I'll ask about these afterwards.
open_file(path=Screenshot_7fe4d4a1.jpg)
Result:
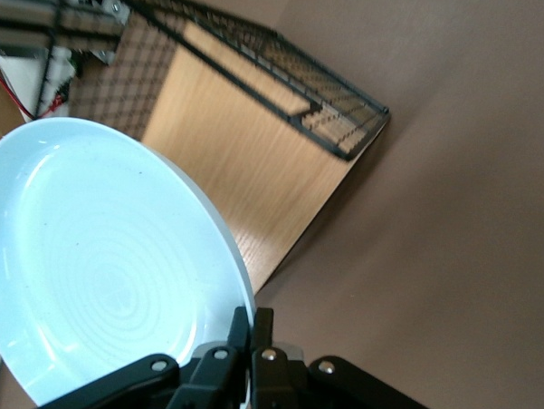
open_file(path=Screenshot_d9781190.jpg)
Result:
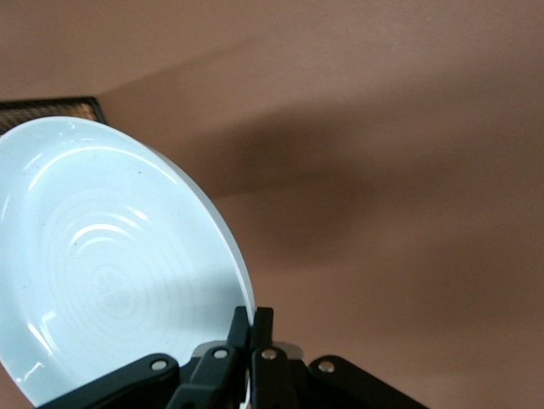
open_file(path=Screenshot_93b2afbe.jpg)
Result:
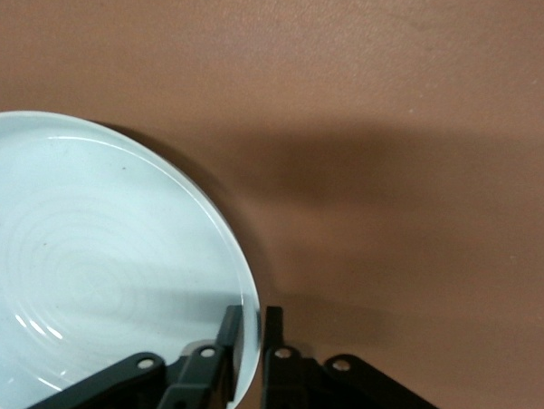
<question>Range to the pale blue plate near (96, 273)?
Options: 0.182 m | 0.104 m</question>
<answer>0.182 m</answer>
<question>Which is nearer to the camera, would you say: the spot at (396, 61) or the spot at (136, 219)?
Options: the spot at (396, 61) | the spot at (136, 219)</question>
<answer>the spot at (396, 61)</answer>
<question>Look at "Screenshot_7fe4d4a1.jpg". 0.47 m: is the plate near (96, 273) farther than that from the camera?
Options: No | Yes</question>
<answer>No</answer>
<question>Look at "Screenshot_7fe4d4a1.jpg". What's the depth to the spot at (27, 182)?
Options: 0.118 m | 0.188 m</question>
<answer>0.188 m</answer>
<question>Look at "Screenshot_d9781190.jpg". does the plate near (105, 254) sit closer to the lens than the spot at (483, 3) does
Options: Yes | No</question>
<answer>Yes</answer>
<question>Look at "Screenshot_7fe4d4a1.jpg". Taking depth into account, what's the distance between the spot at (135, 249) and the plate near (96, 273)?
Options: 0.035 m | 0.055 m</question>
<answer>0.035 m</answer>
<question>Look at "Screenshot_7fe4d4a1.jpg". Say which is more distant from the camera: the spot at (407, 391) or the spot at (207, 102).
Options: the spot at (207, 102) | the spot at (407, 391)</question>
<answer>the spot at (407, 391)</answer>
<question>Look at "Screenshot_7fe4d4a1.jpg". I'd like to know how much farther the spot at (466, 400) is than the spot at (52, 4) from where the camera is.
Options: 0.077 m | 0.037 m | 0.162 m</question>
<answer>0.077 m</answer>
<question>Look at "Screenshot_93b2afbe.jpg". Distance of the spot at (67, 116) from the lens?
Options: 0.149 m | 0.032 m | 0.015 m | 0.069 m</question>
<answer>0.149 m</answer>
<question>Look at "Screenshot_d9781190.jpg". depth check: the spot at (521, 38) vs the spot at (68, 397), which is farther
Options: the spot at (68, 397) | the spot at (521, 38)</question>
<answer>the spot at (521, 38)</answer>
